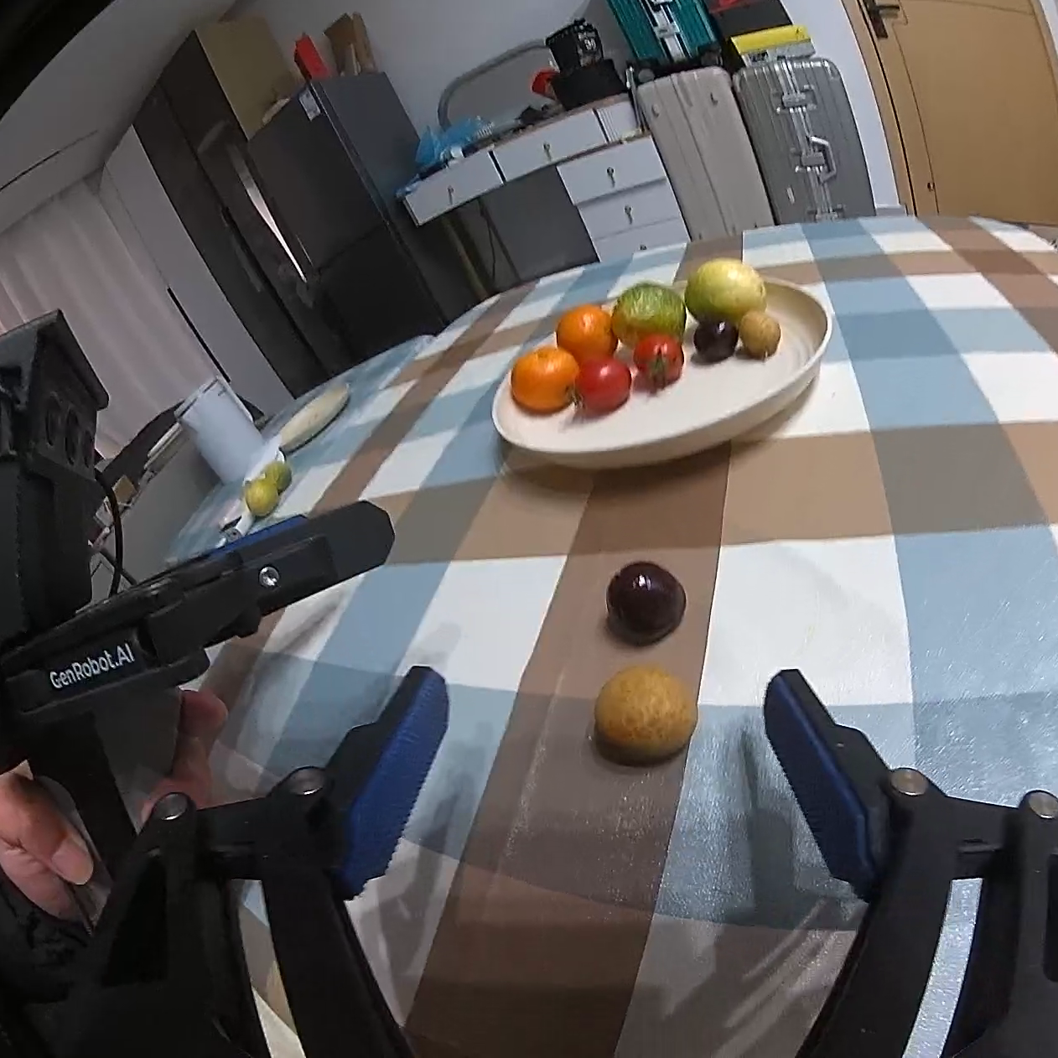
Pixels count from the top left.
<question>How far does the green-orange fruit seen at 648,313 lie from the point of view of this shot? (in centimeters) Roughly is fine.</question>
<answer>The green-orange fruit seen at 648,313 sits about 28 cm away.</answer>
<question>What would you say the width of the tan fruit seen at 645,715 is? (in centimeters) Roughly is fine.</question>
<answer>Approximately 3 cm.</answer>
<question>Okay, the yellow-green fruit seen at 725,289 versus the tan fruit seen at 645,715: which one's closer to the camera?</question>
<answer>The tan fruit is nearer.</answer>
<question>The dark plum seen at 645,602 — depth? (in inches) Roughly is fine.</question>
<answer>It's roughly 6 in from the lens.</answer>
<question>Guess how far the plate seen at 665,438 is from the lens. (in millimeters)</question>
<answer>Somewhere near 203 mm.</answer>
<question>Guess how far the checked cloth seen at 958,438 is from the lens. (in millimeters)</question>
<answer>Approximately 179 mm.</answer>
